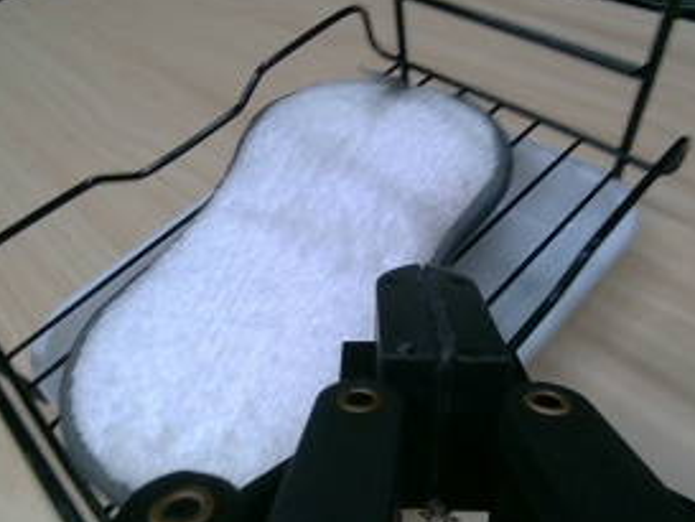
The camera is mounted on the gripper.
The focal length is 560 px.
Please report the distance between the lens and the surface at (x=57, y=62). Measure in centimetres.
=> around 36.6 cm
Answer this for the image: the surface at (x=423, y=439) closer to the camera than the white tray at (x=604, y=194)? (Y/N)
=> Y
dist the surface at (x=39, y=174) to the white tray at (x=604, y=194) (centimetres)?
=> around 27.2 cm
